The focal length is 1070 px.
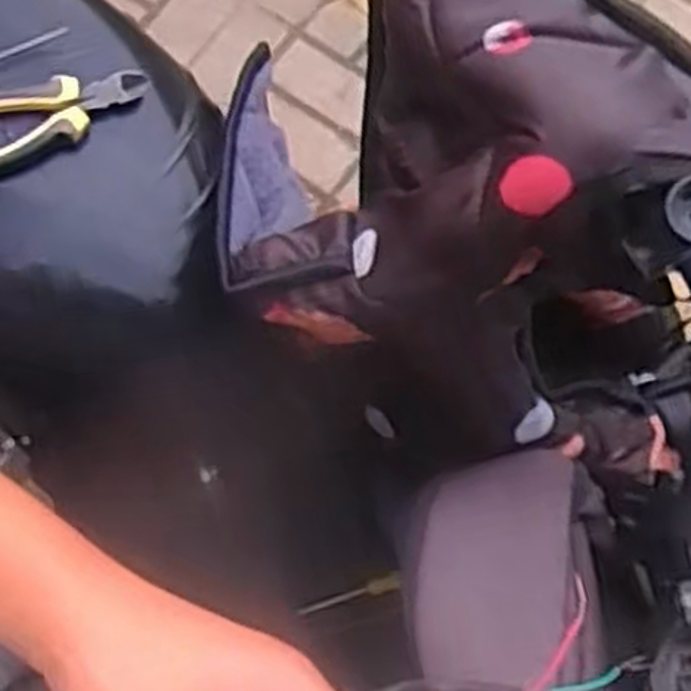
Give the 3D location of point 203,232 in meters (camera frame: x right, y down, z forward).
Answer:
(-0.100, -0.079, 0.739)

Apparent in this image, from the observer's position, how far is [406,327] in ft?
2.186

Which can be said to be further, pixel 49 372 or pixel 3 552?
pixel 49 372

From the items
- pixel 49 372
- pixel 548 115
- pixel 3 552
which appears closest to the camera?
pixel 3 552

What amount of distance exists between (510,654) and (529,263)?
0.241 meters

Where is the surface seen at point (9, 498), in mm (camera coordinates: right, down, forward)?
(-114, 52, 355)

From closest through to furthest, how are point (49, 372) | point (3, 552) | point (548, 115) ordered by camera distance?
point (3, 552) < point (548, 115) < point (49, 372)

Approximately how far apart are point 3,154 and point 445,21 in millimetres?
317

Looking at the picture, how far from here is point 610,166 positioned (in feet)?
1.714

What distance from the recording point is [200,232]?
0.739 m

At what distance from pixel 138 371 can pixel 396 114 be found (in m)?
0.286

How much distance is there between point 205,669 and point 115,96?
500 millimetres

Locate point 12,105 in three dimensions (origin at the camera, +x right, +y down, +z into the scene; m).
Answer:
(-0.229, -0.165, 0.711)

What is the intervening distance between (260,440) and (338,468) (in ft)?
0.262

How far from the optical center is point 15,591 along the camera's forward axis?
346 mm

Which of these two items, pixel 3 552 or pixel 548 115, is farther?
pixel 548 115

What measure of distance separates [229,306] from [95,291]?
9.4cm

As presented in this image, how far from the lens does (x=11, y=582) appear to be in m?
0.346

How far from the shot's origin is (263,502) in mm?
1067

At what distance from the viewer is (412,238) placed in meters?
0.604

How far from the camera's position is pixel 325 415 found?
1.025 meters

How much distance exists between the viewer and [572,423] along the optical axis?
2.761ft
